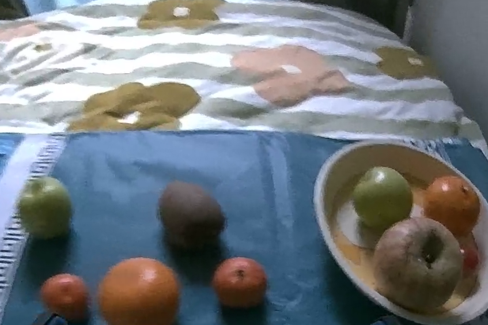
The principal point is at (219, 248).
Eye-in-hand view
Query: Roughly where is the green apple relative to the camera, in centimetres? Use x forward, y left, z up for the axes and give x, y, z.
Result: (26.1, 14.0, 0.6)
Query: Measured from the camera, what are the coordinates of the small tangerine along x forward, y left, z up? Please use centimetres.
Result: (22.8, 10.8, -5.7)
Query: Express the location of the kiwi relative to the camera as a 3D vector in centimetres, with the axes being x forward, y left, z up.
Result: (27.0, 2.2, 0.0)
